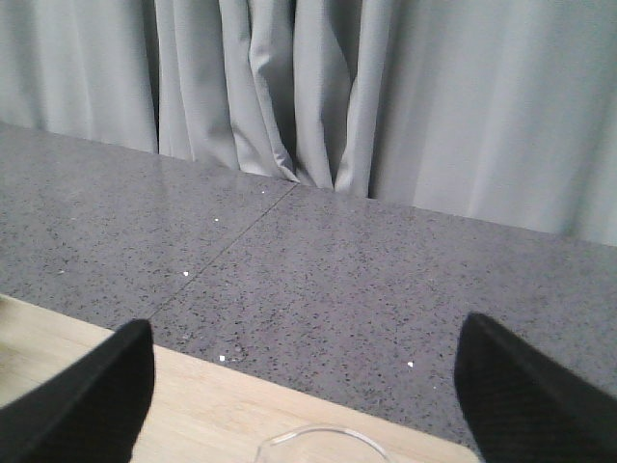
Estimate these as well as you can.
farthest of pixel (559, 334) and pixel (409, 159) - Pixel (409, 159).
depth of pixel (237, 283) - 14.6 inches.
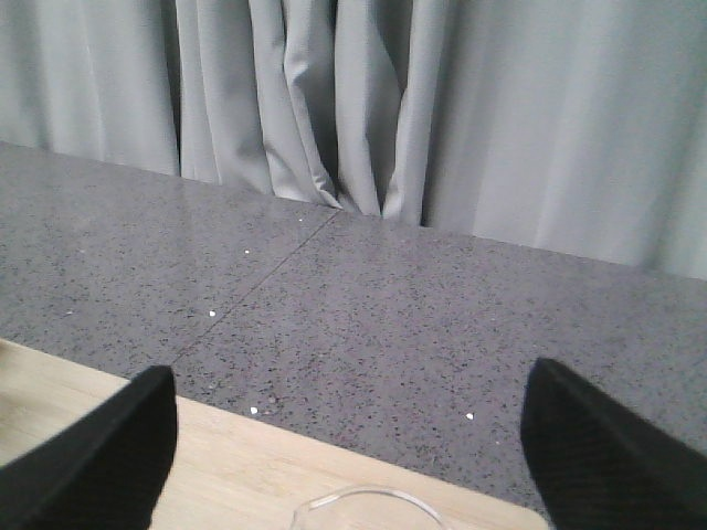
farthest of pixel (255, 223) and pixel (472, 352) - Pixel (255, 223).
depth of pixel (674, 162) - 18.1 inches.
